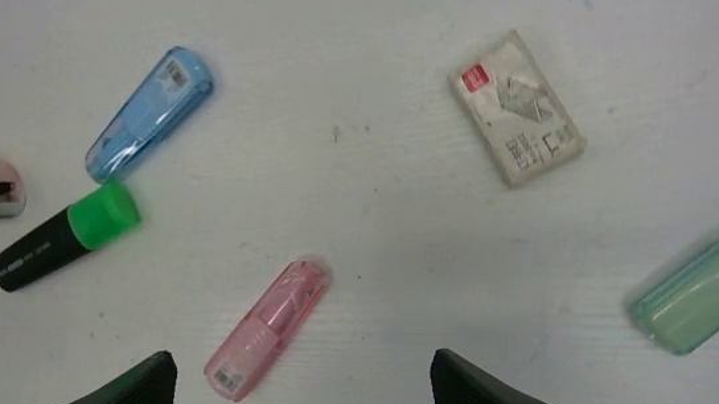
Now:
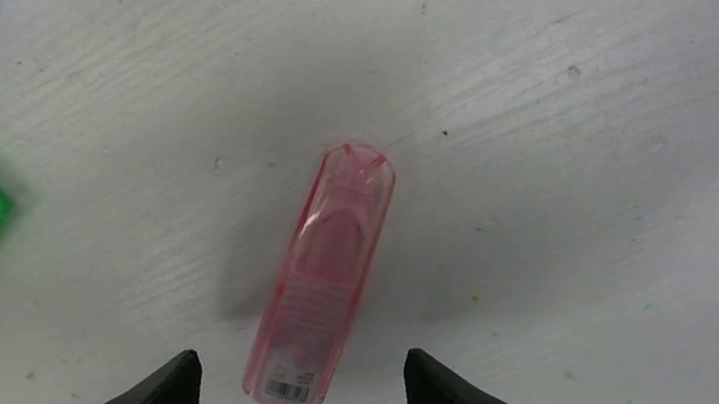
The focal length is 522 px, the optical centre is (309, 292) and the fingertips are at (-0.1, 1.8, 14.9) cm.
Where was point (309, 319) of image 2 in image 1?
[251, 343]
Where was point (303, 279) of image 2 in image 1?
[256, 320]
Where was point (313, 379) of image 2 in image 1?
[241, 380]
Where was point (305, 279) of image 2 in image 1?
[257, 321]
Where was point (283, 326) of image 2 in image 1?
[237, 342]
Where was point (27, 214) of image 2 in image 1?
[143, 230]
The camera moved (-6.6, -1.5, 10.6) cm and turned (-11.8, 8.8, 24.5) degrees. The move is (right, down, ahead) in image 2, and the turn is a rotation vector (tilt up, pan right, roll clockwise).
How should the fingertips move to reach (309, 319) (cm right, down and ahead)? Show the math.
Match in image 1: (251, 343)
Lens distortion: small
With the camera's turn undone = (251, 343) rotated by (11.8, -8.8, -24.5) degrees = (175, 275)
Parallax in x = 175 - 309 = -134 px
Pixels from centre = 175 - 309 = -134 px
Depth = (focal length * move right - pixels from centre * move ahead) / parallax = (522 * (-6.6) - (-134) * 10.6) / (-134) = (-3445.2 - (-1420.4)) / (-134) = -2024.8 / (-134) = 15.1 cm
Right of the camera = (x - centre x) * depth / focal length = (309 - 309) * 15.1 / 522 = 0.0 cm
Down from the camera = (y - centre y) * depth / focal length = (319 - 292) * 15.1 / 522 = 0.8 cm
From the fingertips = (right, down, depth) - fingertips = (0.0, 0.8, 15.1) - (-0.1, 1.8, 14.9) = (0.1, -1.0, 0.2) cm
Between the fingers? maybe
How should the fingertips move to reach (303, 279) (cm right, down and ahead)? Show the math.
Match in image 1: (256, 320)
Lens distortion: small
With the camera's turn undone = (256, 320) rotated by (11.8, -8.8, -24.5) degrees = (169, 252)
Parallax in x = 169 - 303 = -134 px
Pixels from centre = 169 - 309 = -140 px
Depth = (focal length * move right - pixels from centre * move ahead) / parallax = (522 * (-6.6) - (-140) * 10.6) / (-134) = (-3445.2 - (-1484)) / (-134) = -1961.2 / (-134) = 14.6 cm
Right of the camera = (x - centre x) * depth / focal length = (303 - 309) * 14.6 / 522 = -0.2 cm
Down from the camera = (y - centre y) * depth / focal length = (279 - 292) * 14.6 / 522 = -0.4 cm
From the fingertips = (right, down, depth) - fingertips = (-0.2, -0.4, 14.6) - (-0.1, 1.8, 14.9) = (-0.1, -2.2, -0.3) cm
Between the fingers? maybe
